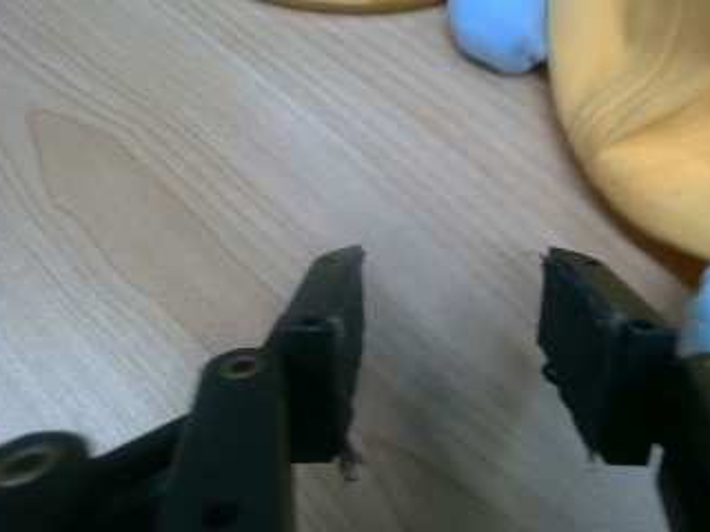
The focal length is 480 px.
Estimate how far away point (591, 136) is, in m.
0.127
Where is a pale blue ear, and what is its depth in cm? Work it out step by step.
Pixel: (498, 27)
Edge pixels: (453, 37), (544, 37)
Size in the image = 544 − 453 = 91 px
Physical size ≈ 2.8 cm
Depth = focal length × physical size / size in the image = 480 × 2.8 / 91 = 14.8 cm
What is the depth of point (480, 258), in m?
0.127
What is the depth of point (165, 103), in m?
0.140
